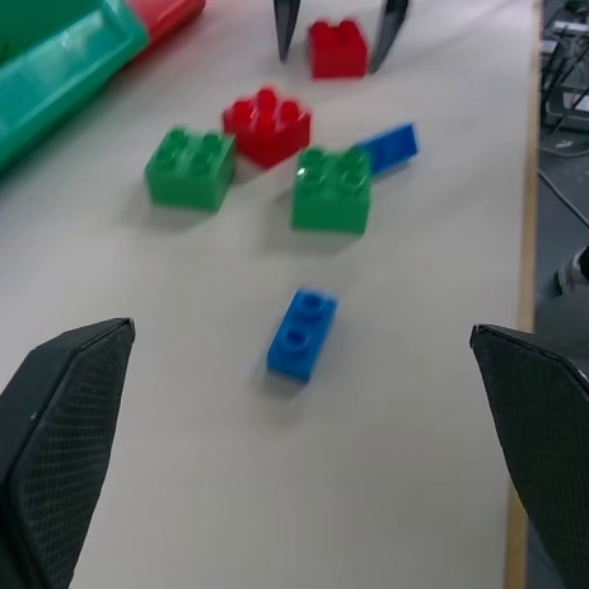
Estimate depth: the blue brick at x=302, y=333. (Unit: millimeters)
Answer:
169 millimeters, roughly.
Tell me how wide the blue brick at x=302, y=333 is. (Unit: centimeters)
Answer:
Approximately 1.7 centimeters.
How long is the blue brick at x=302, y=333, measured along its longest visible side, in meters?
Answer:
It measures roughly 0.033 meters.
